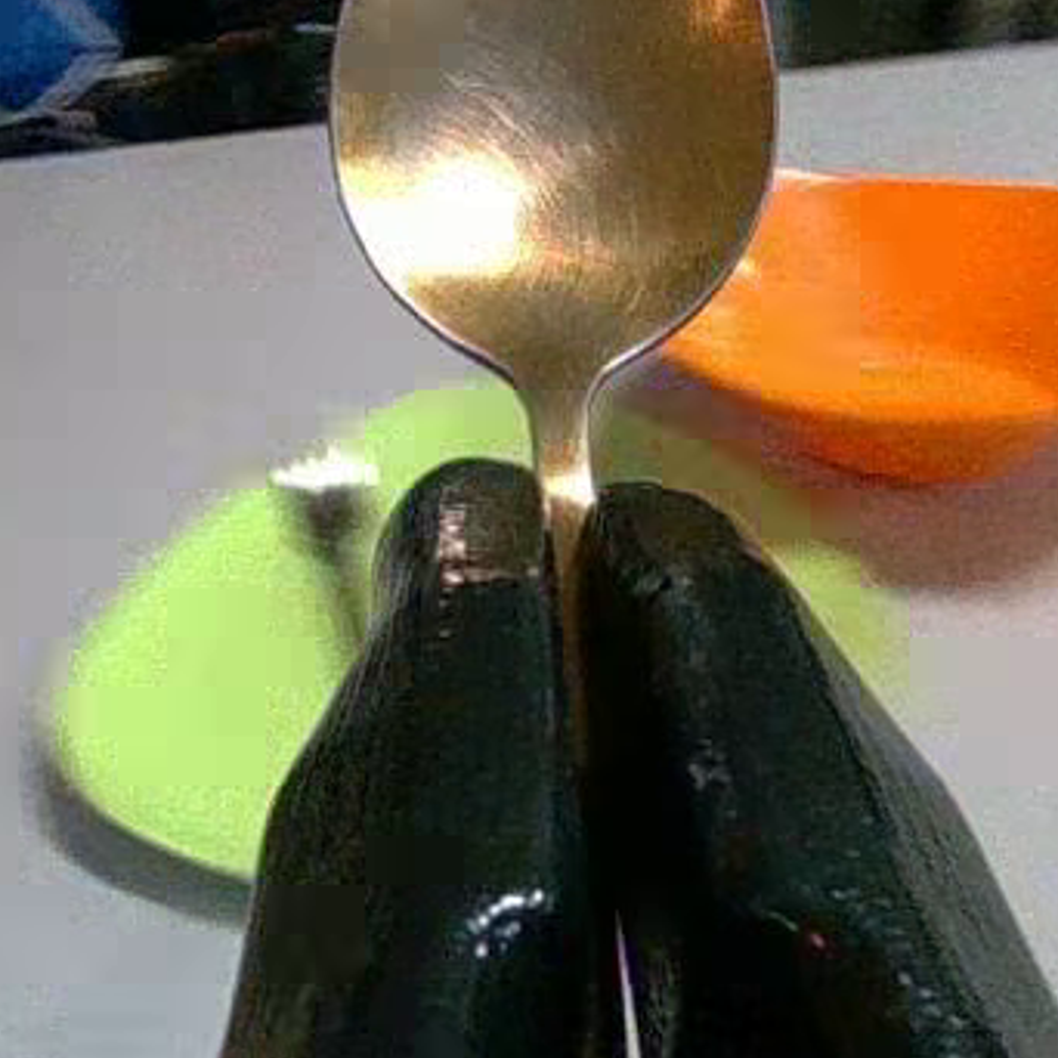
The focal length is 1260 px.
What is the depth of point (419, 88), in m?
0.118
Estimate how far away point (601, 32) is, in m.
0.118
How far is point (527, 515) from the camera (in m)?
0.089
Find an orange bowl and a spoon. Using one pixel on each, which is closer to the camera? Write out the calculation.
Orange bowl: at (920, 329), depth ≈ 44.9 cm
Spoon: at (549, 54), depth ≈ 11.8 cm
Depths: 11.8 < 44.9
Closer to the camera: spoon
